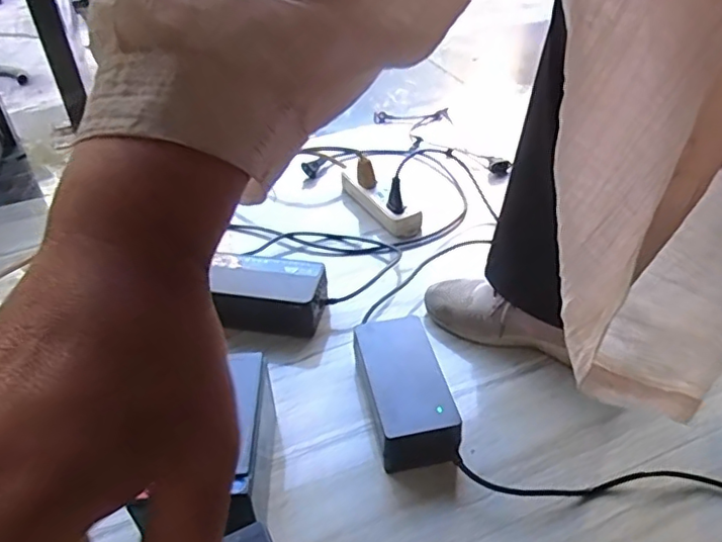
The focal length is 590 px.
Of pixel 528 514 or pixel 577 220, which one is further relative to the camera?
pixel 528 514

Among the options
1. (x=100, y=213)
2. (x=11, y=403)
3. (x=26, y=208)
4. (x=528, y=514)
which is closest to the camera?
(x=11, y=403)

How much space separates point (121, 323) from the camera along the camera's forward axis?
0.168 metres

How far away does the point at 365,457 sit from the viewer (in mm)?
597

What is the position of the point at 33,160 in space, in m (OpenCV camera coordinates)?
(-0.625, -0.212, 1.134)

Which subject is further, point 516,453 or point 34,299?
point 516,453

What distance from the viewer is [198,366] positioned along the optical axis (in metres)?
0.174

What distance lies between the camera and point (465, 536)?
1.745 ft

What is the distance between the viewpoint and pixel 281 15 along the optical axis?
0.202 meters

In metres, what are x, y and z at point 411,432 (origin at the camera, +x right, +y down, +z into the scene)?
(0.046, 0.149, 0.549)

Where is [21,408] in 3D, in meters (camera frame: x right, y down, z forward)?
(-0.088, 0.035, 0.153)

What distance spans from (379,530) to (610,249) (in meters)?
0.369

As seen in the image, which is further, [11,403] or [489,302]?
[489,302]

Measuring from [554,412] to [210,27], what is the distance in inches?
21.89

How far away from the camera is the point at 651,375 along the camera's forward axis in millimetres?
459

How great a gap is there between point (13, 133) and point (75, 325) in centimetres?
122.2

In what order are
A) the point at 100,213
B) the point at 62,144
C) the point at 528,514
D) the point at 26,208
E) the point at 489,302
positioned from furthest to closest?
the point at 62,144, the point at 26,208, the point at 489,302, the point at 528,514, the point at 100,213

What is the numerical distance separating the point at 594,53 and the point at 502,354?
518 millimetres

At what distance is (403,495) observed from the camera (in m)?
0.564

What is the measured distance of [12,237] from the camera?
0.922m

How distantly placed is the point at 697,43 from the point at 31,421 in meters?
0.241

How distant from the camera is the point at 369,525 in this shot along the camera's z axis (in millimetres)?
542

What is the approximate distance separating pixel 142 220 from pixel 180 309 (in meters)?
0.029
